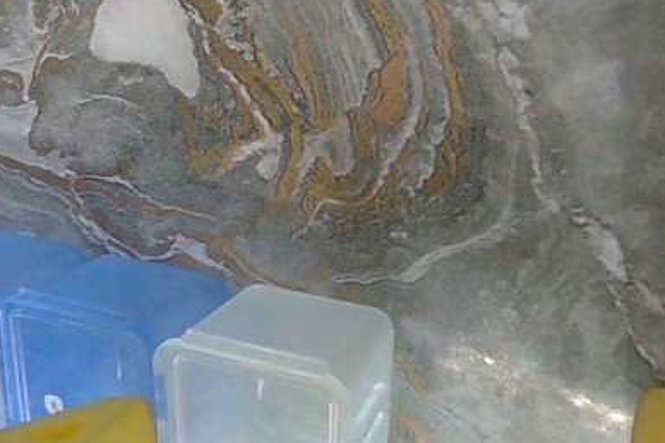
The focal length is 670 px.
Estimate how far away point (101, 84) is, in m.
0.111
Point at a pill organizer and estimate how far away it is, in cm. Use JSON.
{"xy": [84, 332], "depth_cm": 9.5}
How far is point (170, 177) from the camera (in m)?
0.111
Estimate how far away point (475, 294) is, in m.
0.098
